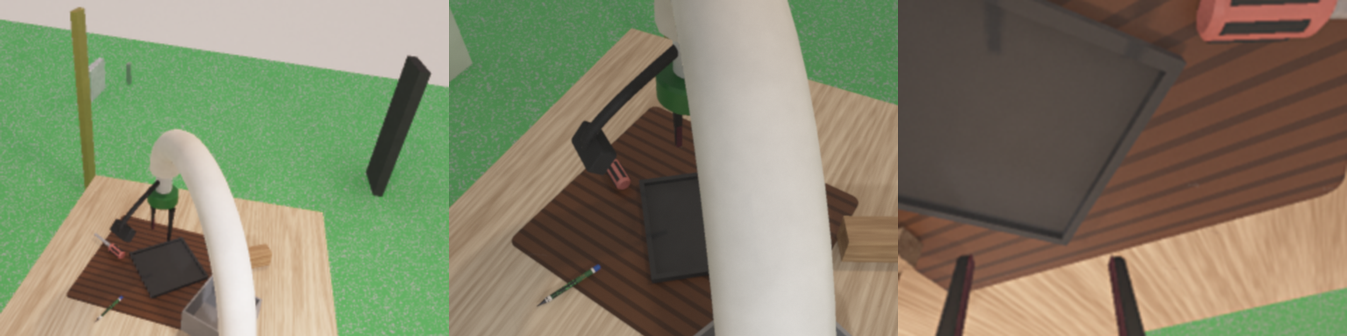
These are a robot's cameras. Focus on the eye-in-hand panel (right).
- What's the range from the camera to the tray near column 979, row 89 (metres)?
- Approx. 0.171 m
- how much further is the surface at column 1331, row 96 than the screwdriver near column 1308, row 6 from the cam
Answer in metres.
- Approx. 0.063 m
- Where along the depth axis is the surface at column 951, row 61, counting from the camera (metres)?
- Approx. 0.158 m
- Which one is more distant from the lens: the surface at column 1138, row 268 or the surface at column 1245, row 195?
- The surface at column 1138, row 268
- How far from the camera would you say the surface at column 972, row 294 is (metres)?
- Approx. 0.315 m
